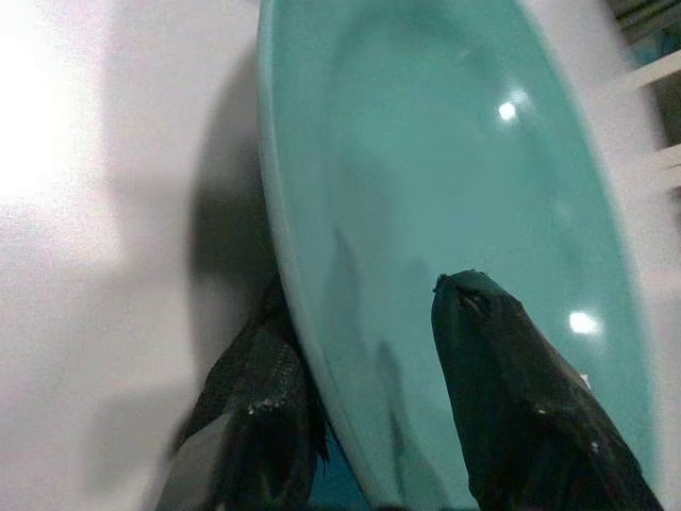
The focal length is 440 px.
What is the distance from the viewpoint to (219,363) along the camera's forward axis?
0.07 meters

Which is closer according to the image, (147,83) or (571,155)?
(147,83)

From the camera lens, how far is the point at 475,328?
0.08 m

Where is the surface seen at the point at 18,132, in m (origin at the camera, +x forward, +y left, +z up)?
(0.077, 0.058, 0.022)

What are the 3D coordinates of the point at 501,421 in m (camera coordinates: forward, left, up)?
(0.067, -0.025, -0.026)

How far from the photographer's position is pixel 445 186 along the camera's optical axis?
0.533 ft

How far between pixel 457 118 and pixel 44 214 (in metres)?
0.15

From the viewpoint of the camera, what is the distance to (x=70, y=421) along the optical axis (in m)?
0.07

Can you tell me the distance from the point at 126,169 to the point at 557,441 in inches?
3.59

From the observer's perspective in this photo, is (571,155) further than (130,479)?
Yes

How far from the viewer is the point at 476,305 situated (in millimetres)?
82

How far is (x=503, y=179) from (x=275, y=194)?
149 mm

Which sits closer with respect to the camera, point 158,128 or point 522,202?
point 158,128

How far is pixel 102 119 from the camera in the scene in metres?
0.09

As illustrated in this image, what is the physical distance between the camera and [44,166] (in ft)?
0.26

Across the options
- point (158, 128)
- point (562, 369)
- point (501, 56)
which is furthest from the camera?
point (501, 56)

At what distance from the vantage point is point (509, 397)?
0.216 ft

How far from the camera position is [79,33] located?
89 millimetres

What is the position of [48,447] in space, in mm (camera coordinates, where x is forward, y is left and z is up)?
(70, 48, -31)

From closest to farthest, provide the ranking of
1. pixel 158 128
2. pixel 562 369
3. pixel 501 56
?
1. pixel 562 369
2. pixel 158 128
3. pixel 501 56

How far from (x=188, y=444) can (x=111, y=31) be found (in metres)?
0.09

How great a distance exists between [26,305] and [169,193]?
34mm
